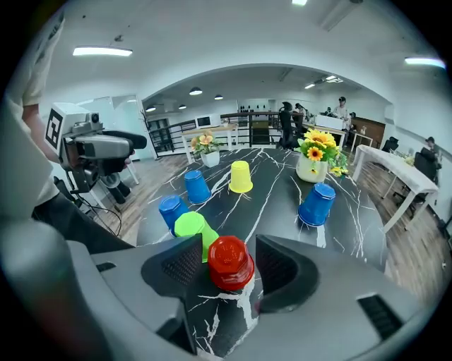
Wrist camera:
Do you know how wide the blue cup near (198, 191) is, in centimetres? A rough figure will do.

5 cm

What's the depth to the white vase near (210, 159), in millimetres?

461 mm

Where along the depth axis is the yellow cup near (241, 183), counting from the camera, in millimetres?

306 mm

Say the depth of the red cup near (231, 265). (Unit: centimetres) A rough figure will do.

10 cm

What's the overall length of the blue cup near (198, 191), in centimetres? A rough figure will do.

9 cm

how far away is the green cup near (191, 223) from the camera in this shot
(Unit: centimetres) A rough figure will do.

15 cm

